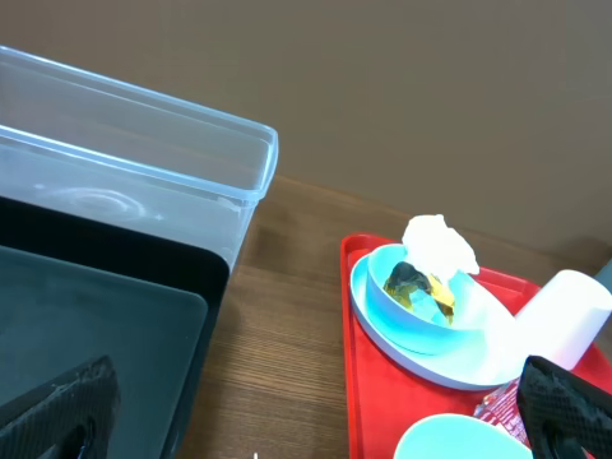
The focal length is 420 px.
Distance the end effector must still advance to draw even with the red tray at (381, 384)?
[A] 3 inches
[B] 13 inches
[C] 7 inches
=> C
If the end effector travels 20 inches straight along where it's pointed, does it stop short of the white tissue?
[A] Yes
[B] No
=> B
How far the fingers are from the blue bowl at (427, 337)?
[A] 4 inches
[B] 11 inches
[C] 7 inches
=> B
Does the red tray at (381, 384) lie on the left-hand or right-hand side of the gripper?
[A] right
[B] left
=> A
I need to know whether the black tray at (50, 288) is less than 20 inches from the hand's fingertips.
[A] No
[B] Yes
=> B
In the picture from the camera on the wrist, what's the up/down difference between the red tray at (381, 384) and the gripper's direction line?
[A] 7 inches up
[B] 7 inches down
=> B
Does the end effector need a leftward or rightward shift to align with the white tissue?
[A] left
[B] right
=> B
